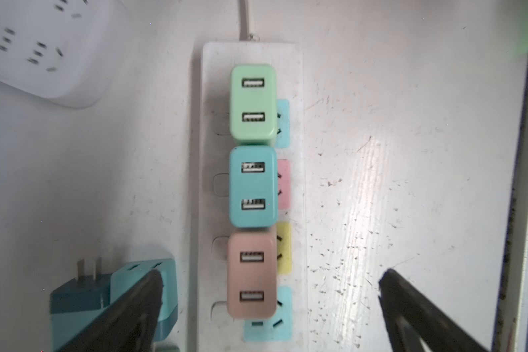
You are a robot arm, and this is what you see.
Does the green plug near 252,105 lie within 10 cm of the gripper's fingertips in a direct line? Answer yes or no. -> yes
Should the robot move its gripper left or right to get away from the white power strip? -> left
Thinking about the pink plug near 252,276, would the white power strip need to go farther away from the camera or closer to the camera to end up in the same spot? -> closer
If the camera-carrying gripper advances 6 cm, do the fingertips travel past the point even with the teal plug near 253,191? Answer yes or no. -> yes
